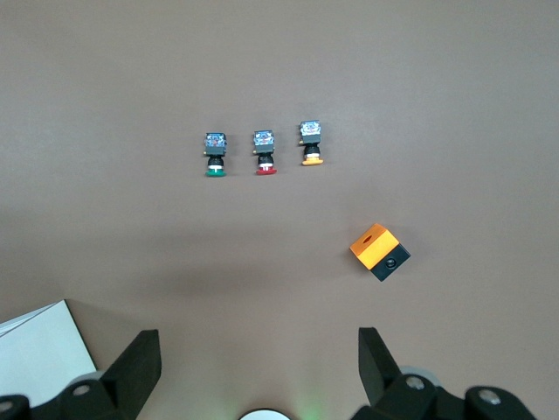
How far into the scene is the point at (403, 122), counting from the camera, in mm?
636 mm.

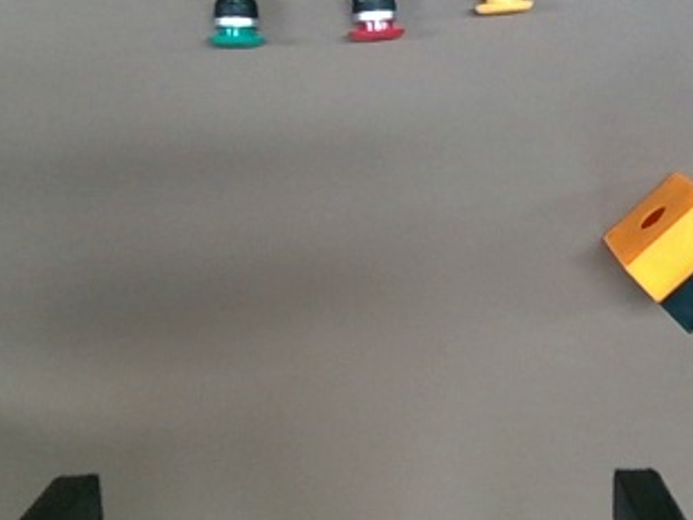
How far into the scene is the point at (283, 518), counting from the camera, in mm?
718 mm.

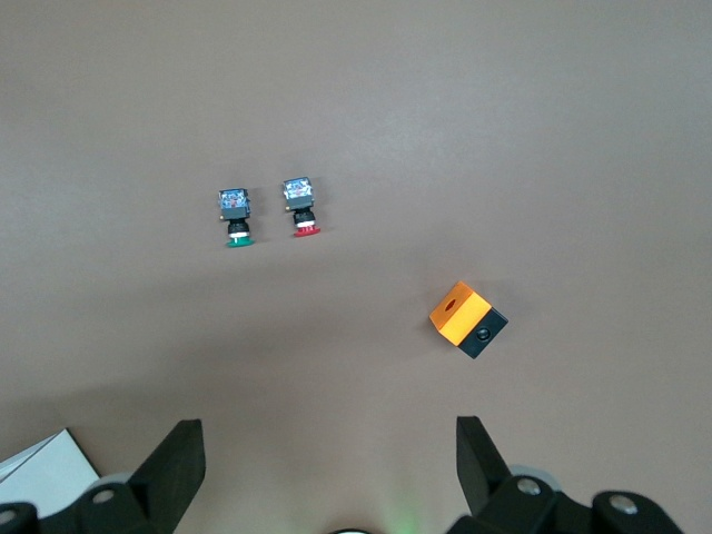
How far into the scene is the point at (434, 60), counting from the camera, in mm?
582 mm.

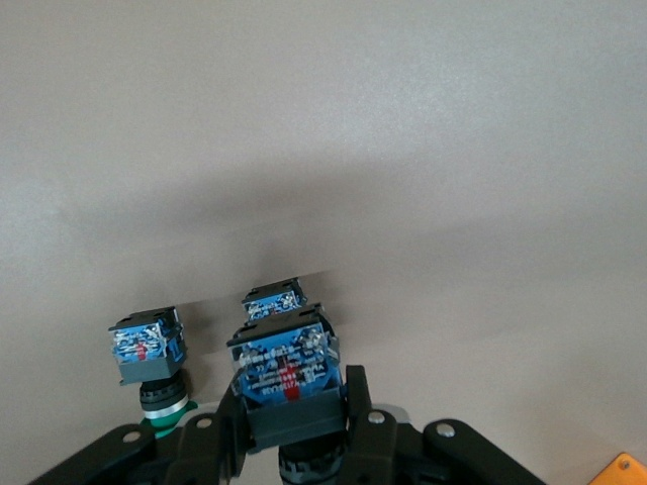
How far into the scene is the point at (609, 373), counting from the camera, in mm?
268 mm.

